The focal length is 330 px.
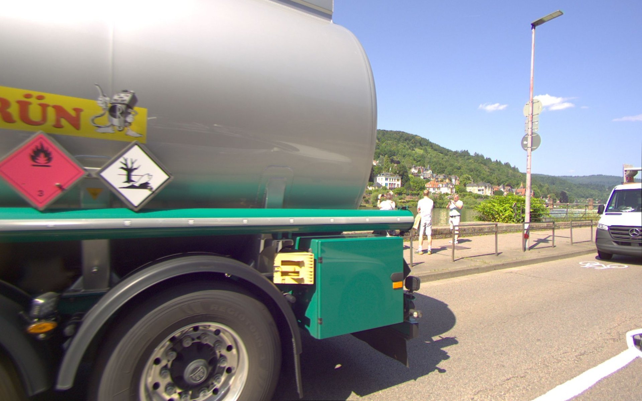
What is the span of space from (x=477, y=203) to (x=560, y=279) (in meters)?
16.1

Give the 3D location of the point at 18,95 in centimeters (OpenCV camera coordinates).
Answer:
(-145, -49, 156)

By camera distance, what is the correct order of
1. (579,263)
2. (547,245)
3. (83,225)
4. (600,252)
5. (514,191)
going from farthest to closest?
(514,191) → (547,245) → (600,252) → (579,263) → (83,225)

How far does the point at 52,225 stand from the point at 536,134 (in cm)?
1210

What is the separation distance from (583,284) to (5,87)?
8.34 m

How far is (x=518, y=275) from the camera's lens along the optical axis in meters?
7.01

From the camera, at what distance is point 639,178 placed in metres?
12.0

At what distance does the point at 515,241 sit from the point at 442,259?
522 cm

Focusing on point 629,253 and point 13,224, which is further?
point 629,253

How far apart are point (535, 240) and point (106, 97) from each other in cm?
1410

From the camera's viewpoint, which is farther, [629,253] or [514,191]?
[514,191]

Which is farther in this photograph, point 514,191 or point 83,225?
point 514,191

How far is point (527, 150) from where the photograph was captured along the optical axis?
10.5 m

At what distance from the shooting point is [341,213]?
94.4 inches

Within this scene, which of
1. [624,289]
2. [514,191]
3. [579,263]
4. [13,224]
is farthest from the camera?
[514,191]

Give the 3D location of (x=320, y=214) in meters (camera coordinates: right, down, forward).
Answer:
(-0.02, 0.08, 2.31)

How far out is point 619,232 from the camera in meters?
9.17

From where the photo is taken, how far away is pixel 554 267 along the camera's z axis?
8.07 metres

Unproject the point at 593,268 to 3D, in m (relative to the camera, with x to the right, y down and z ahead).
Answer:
(6.43, 1.49, 7.84)

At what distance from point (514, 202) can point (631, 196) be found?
380 inches

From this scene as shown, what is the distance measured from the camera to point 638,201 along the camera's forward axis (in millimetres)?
10399

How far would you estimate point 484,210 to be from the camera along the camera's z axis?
20824 mm

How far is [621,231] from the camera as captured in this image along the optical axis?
912 centimetres
